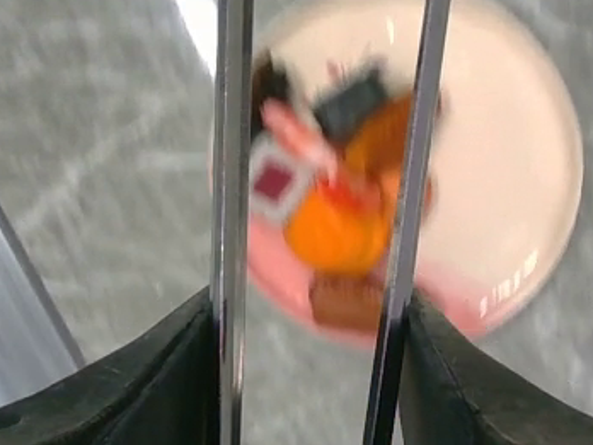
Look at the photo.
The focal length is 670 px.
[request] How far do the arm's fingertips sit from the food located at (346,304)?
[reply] About 24.3 cm straight-line.
